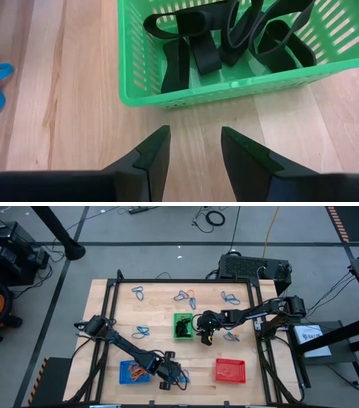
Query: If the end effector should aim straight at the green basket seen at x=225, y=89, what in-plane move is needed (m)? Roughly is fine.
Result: 0.01 m right, 0.03 m up
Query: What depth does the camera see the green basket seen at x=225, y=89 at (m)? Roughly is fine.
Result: approx. 0.10 m
